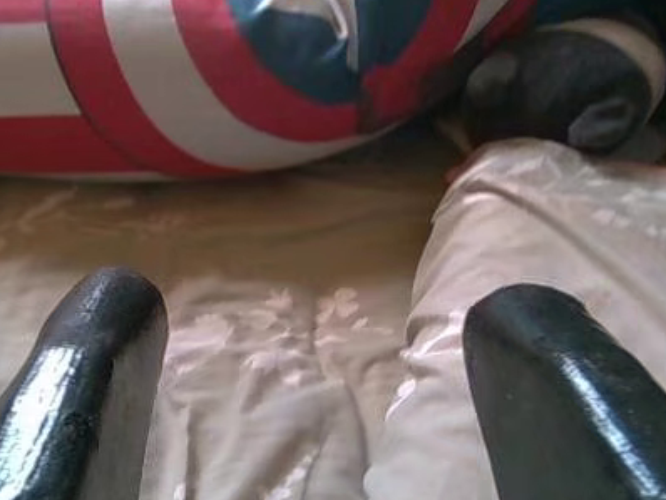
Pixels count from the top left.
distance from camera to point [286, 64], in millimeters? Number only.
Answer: 573
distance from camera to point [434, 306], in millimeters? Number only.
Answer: 498
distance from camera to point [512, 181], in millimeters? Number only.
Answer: 574
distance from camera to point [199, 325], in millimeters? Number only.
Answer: 536
